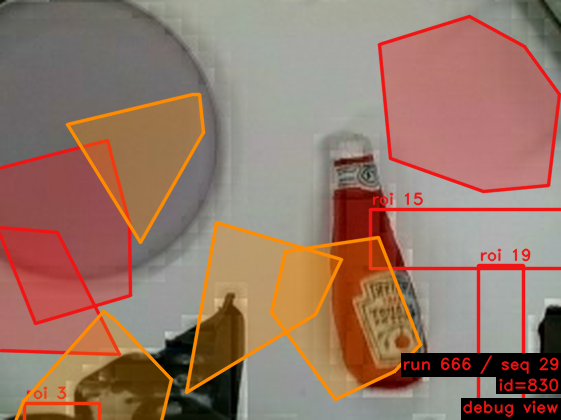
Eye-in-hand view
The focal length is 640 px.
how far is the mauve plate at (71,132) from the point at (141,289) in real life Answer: 140 millimeters
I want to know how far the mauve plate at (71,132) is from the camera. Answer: 509 millimeters
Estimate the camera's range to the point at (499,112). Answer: 545 millimeters
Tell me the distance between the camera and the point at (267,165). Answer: 529 millimeters
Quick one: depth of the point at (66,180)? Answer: 517 millimeters
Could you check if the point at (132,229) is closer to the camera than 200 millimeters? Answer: Nope
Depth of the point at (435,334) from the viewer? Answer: 545 millimeters
